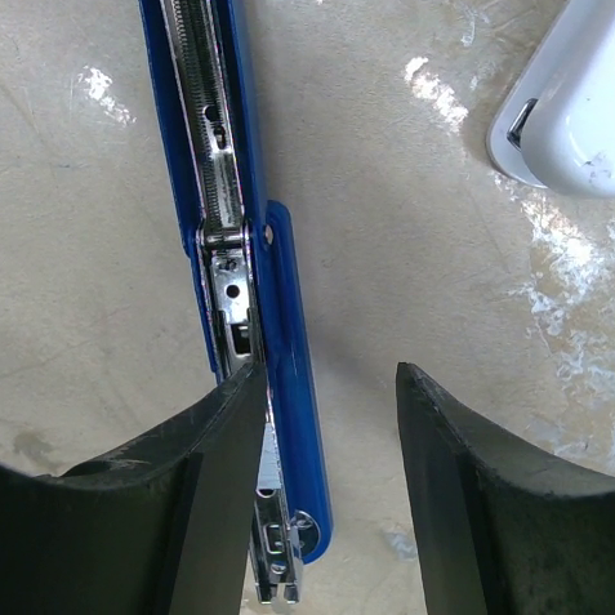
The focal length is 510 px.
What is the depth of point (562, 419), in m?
0.19
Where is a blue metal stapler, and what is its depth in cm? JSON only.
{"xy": [237, 235], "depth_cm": 14.6}
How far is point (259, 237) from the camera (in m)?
0.15
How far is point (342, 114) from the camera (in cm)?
15.6
